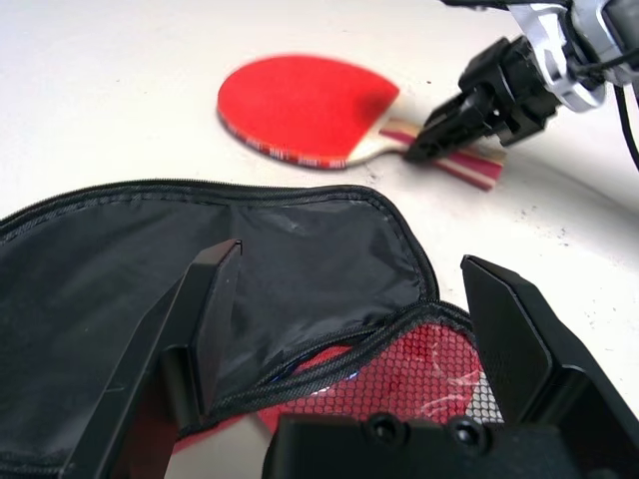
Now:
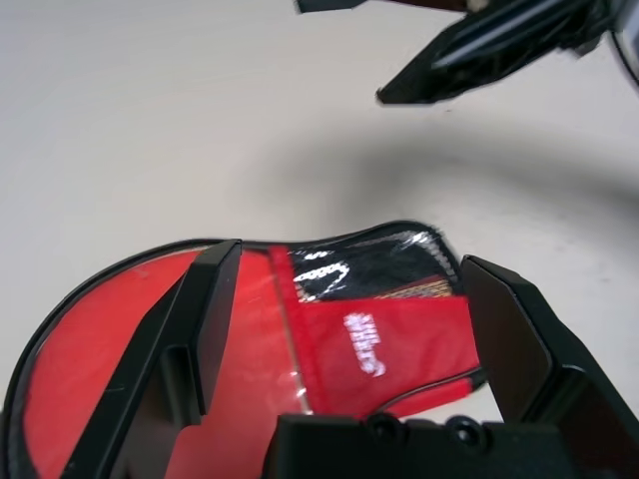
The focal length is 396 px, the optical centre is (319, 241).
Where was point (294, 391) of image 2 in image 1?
hidden
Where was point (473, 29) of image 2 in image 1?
moved
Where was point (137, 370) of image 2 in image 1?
on the gripper
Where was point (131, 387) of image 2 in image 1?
on the gripper
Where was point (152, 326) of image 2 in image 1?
on the gripper
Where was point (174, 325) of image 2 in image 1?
on the gripper
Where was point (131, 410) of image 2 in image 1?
on the gripper
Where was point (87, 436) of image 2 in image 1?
on the gripper
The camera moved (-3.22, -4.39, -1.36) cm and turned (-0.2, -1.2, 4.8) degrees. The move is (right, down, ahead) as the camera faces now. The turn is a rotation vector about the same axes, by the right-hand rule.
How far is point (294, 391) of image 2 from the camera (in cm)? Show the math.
Same point in image 1: hidden, so can't triangulate
Depth ~ 23.0 cm
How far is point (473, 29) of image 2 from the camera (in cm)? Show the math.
Same point in image 1: it moved, so can't triangulate
Depth ~ 14.0 cm
